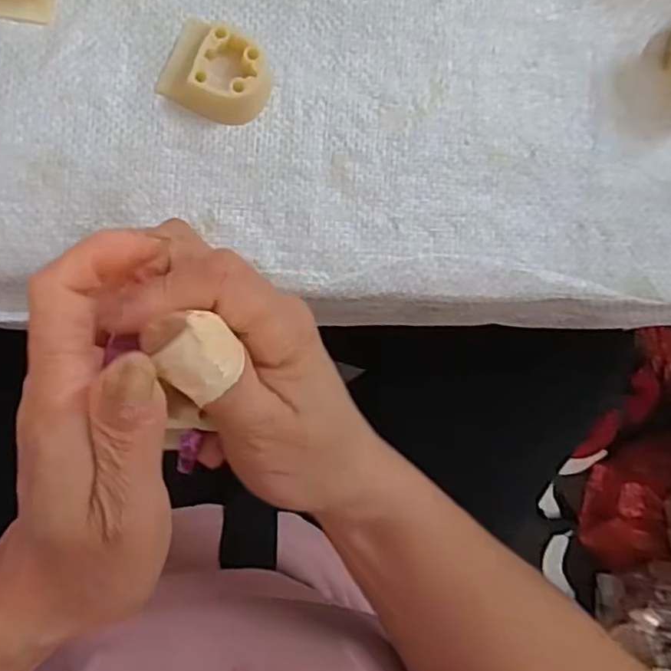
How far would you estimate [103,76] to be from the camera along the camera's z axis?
0.772 feet

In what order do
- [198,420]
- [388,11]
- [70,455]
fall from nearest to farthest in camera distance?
[70,455], [198,420], [388,11]

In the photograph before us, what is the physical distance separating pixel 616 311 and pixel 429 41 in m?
0.17

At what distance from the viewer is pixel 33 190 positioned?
228mm

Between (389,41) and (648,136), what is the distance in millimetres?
137

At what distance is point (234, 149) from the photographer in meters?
0.26

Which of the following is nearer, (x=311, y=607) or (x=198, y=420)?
(x=198, y=420)

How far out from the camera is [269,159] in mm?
264

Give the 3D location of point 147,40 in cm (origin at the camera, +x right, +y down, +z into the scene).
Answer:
(-8.3, -13.1, 24.1)

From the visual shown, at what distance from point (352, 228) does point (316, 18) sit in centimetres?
9.8

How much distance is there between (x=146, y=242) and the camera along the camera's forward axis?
0.560 ft

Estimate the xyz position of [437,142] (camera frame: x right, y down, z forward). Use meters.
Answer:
(0.043, -0.093, 0.292)

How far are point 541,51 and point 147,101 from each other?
192 mm

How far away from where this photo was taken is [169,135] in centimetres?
24.7

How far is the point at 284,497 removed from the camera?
0.686 feet

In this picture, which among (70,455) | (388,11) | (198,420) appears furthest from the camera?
(388,11)

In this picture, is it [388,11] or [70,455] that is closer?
[70,455]

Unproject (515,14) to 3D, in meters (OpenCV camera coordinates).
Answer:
(0.082, -0.157, 0.303)

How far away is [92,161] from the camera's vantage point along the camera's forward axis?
235 millimetres

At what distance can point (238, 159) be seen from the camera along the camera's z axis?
0.851ft

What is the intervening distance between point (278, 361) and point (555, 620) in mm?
169

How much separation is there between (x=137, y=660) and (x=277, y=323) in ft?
0.56
